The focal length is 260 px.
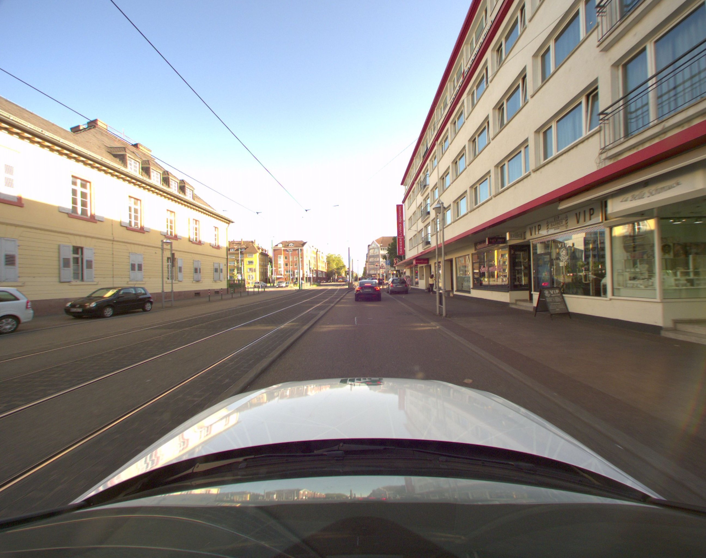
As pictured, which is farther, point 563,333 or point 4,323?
point 4,323

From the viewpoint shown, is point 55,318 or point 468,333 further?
point 55,318

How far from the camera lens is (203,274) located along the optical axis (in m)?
27.3

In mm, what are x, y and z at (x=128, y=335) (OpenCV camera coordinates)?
(-6424, 1610, 7415)

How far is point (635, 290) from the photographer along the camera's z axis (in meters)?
6.45

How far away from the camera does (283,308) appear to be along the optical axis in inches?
549

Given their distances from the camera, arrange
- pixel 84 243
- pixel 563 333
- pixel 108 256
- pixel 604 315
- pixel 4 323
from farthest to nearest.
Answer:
pixel 108 256 > pixel 84 243 > pixel 4 323 > pixel 604 315 > pixel 563 333

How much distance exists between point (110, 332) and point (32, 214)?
11.0 m

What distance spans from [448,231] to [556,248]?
1009 centimetres

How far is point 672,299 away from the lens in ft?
19.3

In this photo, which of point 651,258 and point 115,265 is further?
point 115,265

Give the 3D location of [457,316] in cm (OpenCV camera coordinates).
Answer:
(375, 145, 995)

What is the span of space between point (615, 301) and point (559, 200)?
2.99m

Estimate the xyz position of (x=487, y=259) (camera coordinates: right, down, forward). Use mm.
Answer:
(6914, -923, 14045)

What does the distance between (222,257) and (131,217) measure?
10.0m

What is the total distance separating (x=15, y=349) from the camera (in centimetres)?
684

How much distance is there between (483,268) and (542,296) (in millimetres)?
5786

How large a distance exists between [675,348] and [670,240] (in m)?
3.74

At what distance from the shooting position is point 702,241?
22.5 feet

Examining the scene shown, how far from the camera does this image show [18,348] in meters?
6.74

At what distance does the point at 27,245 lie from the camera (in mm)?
13006

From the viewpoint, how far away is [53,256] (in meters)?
14.1

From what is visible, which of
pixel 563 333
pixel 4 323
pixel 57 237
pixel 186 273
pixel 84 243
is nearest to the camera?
pixel 563 333
